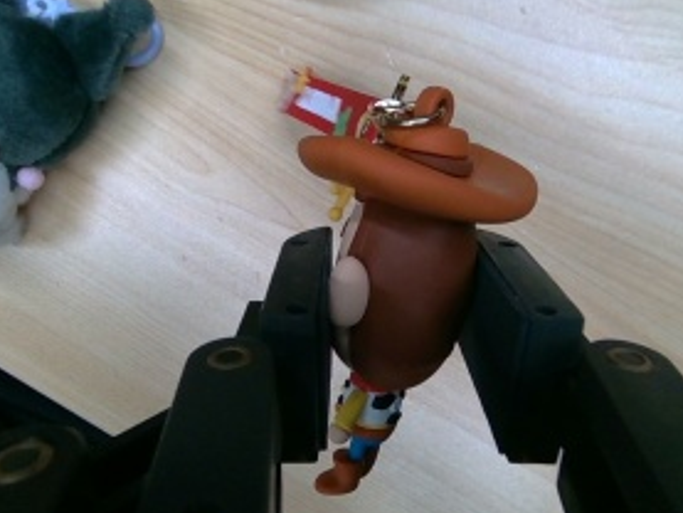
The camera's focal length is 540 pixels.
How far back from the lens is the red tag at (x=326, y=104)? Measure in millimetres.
219 millimetres
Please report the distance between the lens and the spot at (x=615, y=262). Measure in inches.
8.8 inches
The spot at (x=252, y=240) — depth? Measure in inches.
9.4 inches
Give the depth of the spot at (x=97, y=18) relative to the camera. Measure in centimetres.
20.5 centimetres
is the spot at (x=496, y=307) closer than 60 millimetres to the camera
No
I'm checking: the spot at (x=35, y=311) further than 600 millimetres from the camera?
No
